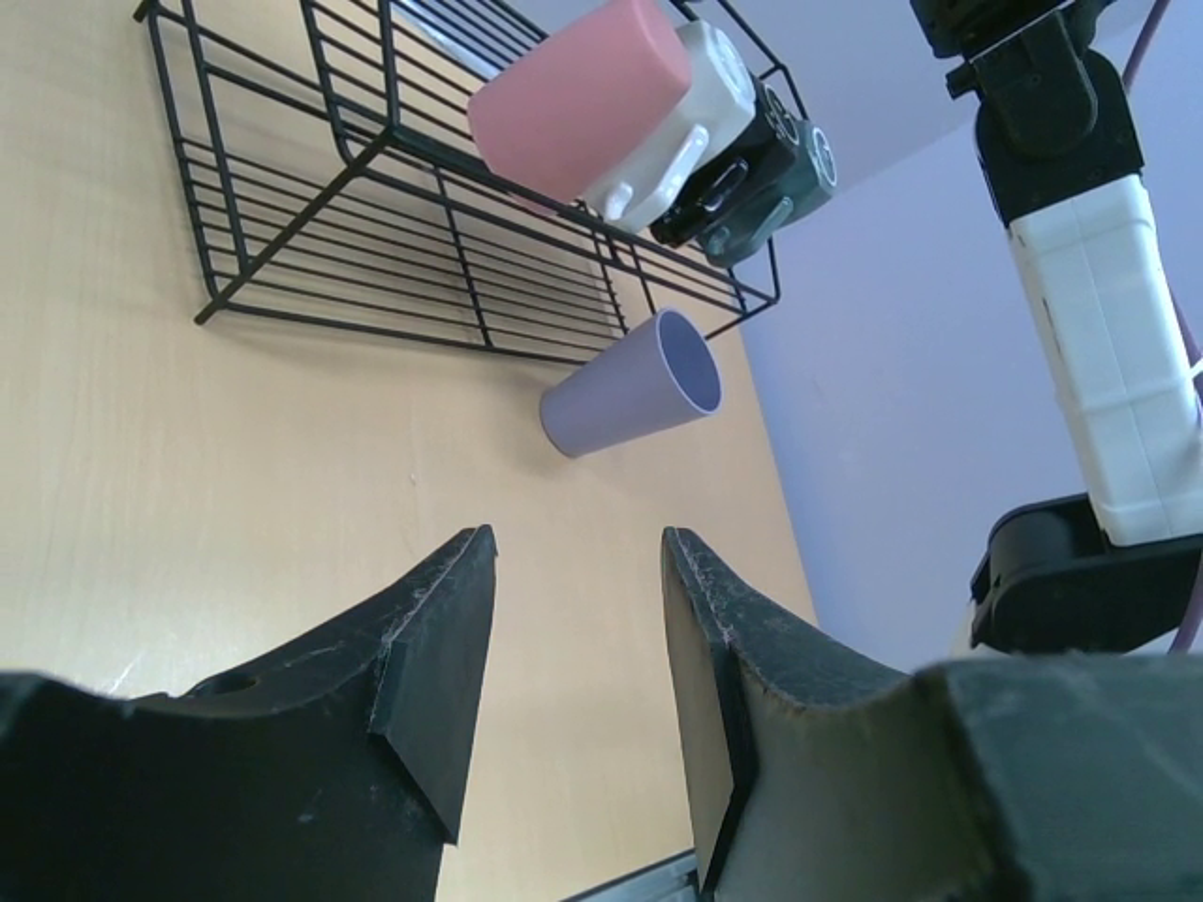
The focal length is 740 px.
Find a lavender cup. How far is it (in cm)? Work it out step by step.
Pixel: (630, 389)
Opposite edges: (539, 411), (710, 354)
Span in the image = sqrt((710 - 539)^2 + (411 - 354)^2) = 180 px
True span ≈ 14.3 cm
Depth = focal length * true span / span in the image = 740 * 14.3 / 180 = 58.8 cm
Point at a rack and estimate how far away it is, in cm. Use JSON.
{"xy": [378, 282], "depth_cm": 49.3}
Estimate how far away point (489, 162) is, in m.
0.392
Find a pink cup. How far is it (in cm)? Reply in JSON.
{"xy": [574, 96], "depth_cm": 36.4}
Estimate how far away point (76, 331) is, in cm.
32.9
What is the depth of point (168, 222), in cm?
38.4
